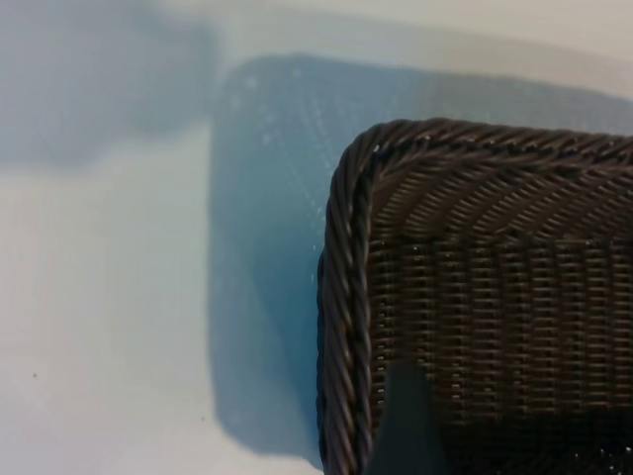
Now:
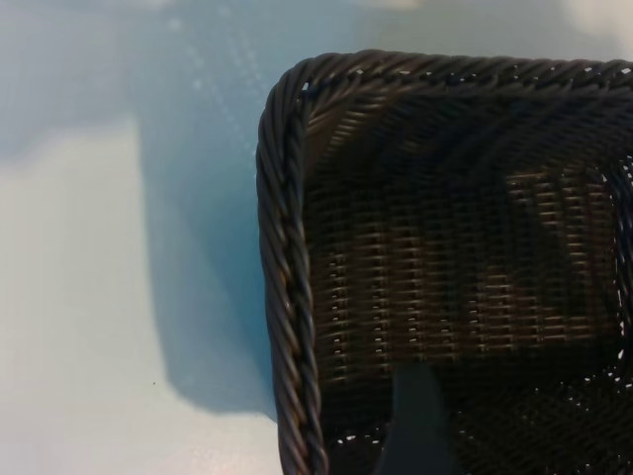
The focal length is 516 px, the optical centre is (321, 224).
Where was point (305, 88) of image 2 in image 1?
[376, 150]
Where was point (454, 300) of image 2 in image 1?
[499, 359]
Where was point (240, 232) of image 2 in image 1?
[296, 276]
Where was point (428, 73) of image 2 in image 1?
[492, 142]
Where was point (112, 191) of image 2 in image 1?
[182, 231]
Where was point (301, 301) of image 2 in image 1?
[359, 351]
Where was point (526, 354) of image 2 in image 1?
[570, 421]
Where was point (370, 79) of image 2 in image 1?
[437, 145]
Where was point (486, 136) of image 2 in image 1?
[540, 201]
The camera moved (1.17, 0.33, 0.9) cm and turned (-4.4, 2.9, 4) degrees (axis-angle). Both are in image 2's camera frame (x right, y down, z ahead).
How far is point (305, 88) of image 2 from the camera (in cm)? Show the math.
Match in image 1: (376, 150)
Lens distortion: small
With the camera's turn undone = (376, 150) rotated by (4.4, -2.9, -4) degrees = (344, 107)
Shift in x = 344 − 305 = 39 px
Pixels from centre = 344 − 321 = 23 px
Depth = (focal length × move right − pixels from centre × move ahead) / shift = (516 × 1.17 − 23 × 0.9) / 39 = (603.72 − 20.7) / 39 = 583.02 / 39 = 14.9 cm
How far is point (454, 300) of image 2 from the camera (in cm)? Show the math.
Match in image 1: (499, 359)
Lens distortion: small
With the camera's turn undone = (499, 359) rotated by (4.4, -2.9, -4) degrees = (475, 304)
Shift in x = 475 − 454 = 21 px
Pixels from centre = 475 − 321 = 154 px
Depth = (focal length × move right − pixels from centre × move ahead) / shift = (516 × 1.17 − 154 × 0.9) / 21 = (603.72 − 138.6) / 21 = 465.12 / 21 = 22.1 cm
